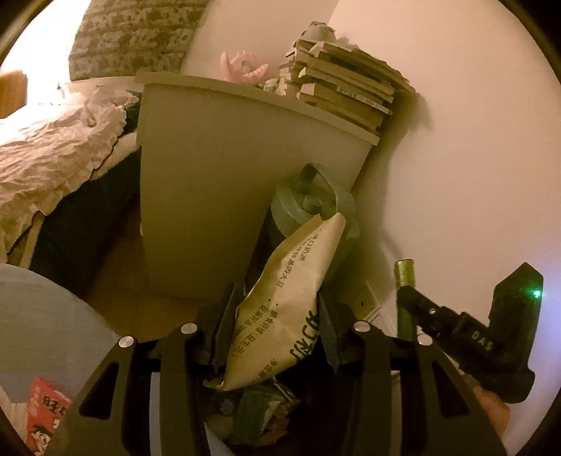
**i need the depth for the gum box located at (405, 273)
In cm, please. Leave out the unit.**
18.1

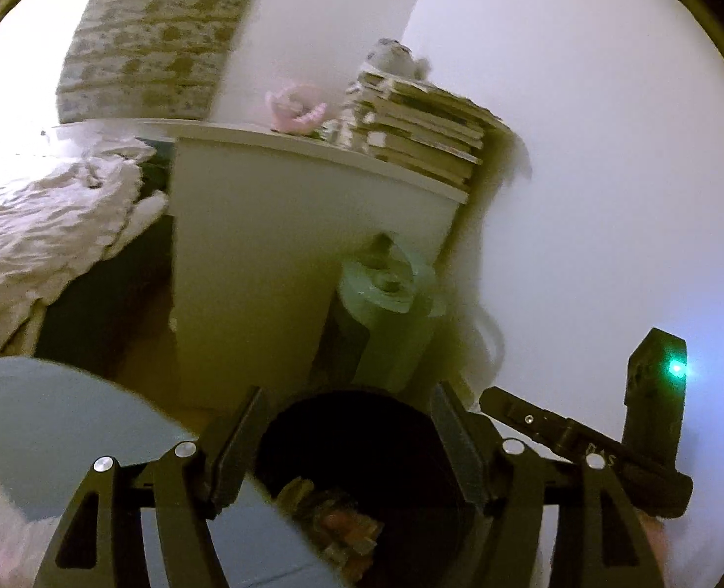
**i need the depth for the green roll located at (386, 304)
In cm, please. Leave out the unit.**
45.6

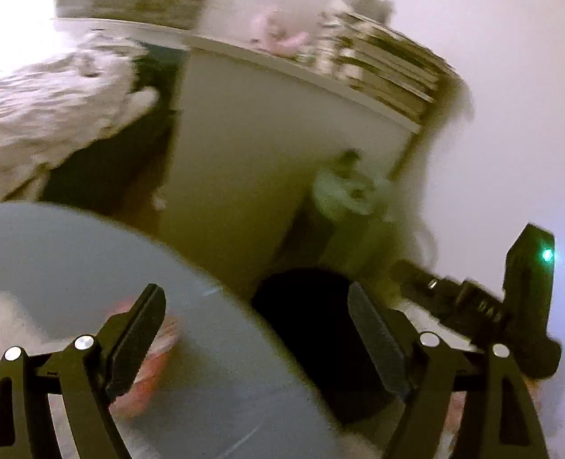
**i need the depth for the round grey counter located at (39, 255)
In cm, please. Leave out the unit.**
19.7

